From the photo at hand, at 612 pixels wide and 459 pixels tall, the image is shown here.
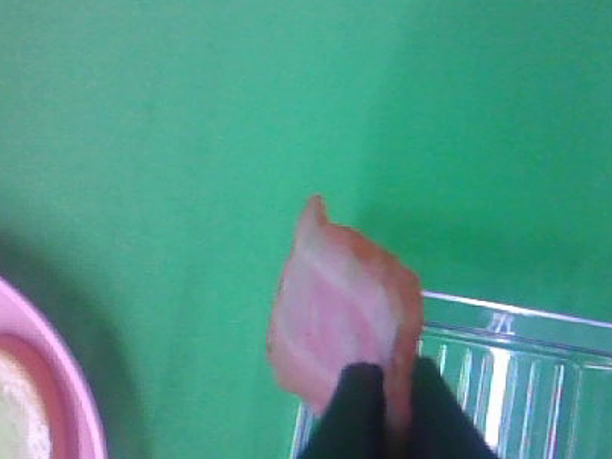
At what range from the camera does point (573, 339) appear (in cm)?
31.5

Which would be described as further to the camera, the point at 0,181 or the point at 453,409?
the point at 0,181

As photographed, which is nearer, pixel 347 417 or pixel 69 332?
pixel 347 417

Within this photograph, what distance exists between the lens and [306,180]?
334 millimetres

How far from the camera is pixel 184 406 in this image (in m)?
0.325

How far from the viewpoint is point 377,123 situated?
0.337 metres

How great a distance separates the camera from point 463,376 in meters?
0.334

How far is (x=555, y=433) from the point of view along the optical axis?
1.098ft

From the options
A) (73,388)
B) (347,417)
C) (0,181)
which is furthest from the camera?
(0,181)

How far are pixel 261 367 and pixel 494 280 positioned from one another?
0.110 meters

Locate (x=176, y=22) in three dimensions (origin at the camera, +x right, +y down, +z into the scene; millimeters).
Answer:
(-55, -89, 333)

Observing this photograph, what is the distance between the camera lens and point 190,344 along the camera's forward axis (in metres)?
0.326

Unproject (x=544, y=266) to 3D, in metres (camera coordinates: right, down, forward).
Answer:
(0.109, 0.017, 0.339)

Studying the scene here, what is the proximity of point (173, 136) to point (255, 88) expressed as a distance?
0.133 ft

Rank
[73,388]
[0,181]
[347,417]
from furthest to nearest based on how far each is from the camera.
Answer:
[0,181]
[73,388]
[347,417]

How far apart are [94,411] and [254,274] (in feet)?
0.271

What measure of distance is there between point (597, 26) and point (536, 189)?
8.3cm

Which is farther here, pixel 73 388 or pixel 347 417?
pixel 73 388

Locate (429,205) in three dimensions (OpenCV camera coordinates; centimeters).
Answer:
(5.5, -1.1, 33.7)

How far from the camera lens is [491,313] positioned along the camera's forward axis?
32.8cm

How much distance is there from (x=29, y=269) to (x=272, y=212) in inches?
3.97

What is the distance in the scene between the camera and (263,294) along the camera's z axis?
329 mm

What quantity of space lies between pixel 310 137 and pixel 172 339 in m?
0.104
